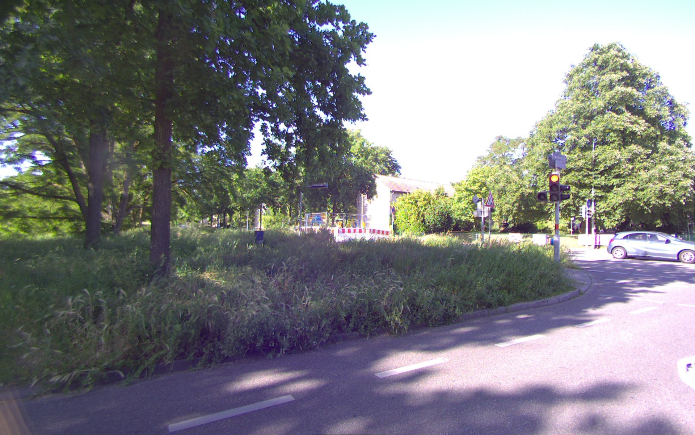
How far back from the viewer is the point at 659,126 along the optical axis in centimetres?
2830

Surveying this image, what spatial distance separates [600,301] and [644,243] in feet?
46.7

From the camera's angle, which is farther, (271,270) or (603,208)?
(603,208)

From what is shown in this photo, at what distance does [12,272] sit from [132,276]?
1.32 m

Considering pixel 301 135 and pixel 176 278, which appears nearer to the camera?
pixel 176 278

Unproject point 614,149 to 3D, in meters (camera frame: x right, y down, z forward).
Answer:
(20.04, -5.11, 27.03)

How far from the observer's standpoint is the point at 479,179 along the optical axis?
135 feet

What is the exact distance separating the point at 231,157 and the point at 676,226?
123 feet

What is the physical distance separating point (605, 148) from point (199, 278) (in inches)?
1228

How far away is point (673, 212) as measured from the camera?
87.1 ft

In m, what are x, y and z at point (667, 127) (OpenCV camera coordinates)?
(25.03, -7.06, 28.11)

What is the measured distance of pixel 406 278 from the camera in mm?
6314

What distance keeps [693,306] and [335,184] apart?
88.1 feet

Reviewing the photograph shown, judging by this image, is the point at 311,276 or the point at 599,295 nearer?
the point at 311,276

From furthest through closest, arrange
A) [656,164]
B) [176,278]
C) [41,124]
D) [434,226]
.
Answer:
[434,226], [656,164], [41,124], [176,278]

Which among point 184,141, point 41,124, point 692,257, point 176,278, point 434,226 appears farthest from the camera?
point 434,226

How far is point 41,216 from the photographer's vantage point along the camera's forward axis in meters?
20.8

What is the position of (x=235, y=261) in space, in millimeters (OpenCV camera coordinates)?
(-2677, 927, 8304)

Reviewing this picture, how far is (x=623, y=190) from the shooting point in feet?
83.5

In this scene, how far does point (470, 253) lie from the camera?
28.4 feet

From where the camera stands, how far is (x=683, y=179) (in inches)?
923

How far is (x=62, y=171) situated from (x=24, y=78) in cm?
1838

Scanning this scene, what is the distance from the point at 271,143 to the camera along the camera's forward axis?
25.2ft
